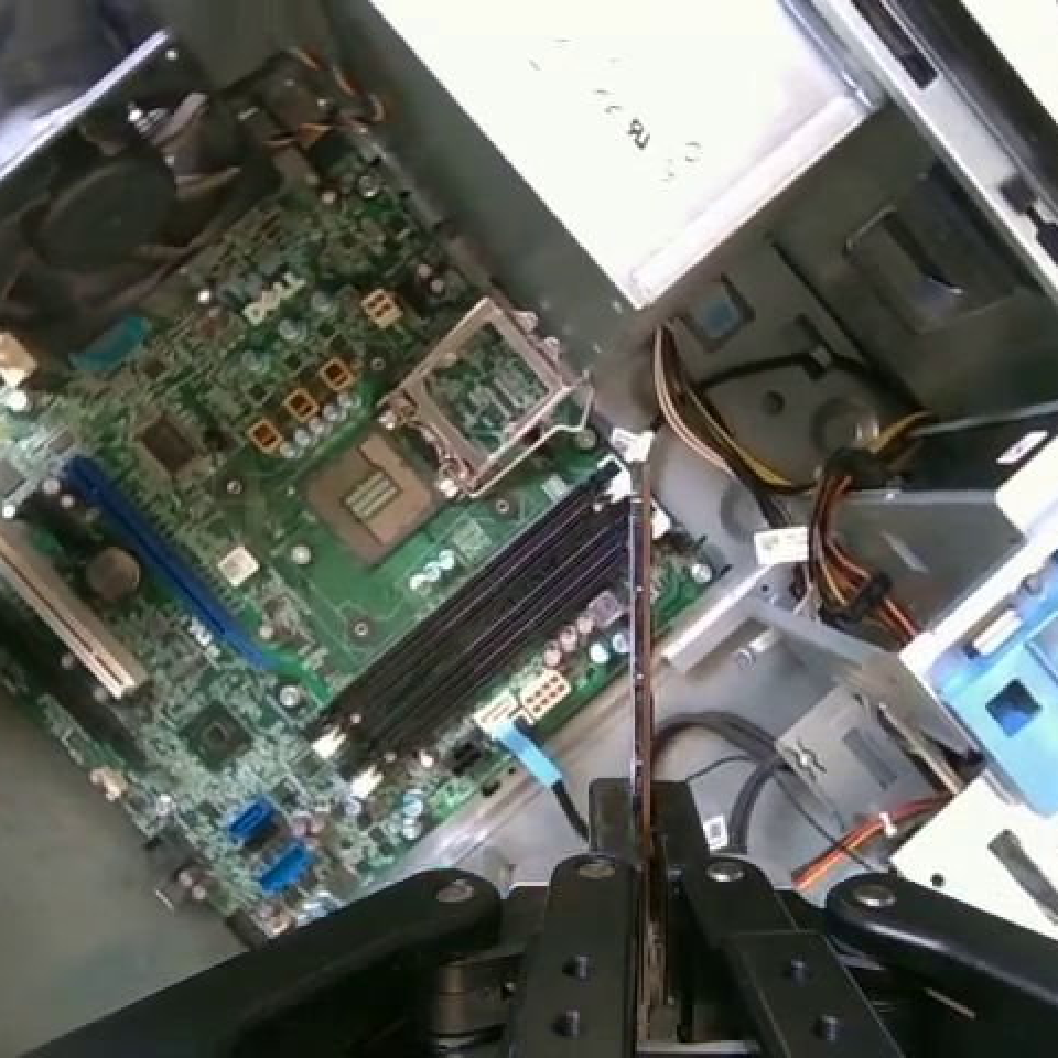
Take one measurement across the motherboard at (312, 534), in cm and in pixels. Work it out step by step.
True size ≈ 25.0 cm
Opposite edges: (64, 747), (542, 339)
Apparent size = √((542 − 64)² + (747 − 339)²) = 628 px
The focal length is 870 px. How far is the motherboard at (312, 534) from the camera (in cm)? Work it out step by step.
Distance from the camera = focal length × true size ÷ apparent size = 870 × 25.0 ÷ 628 = 34.6 cm
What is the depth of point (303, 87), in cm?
28.8
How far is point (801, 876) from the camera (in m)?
0.316
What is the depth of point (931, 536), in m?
0.273
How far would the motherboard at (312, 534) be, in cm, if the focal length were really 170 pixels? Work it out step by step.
Distance from the camera = focal length × true size ÷ apparent size = 170 × 25.0 ÷ 628 = 6.8 cm
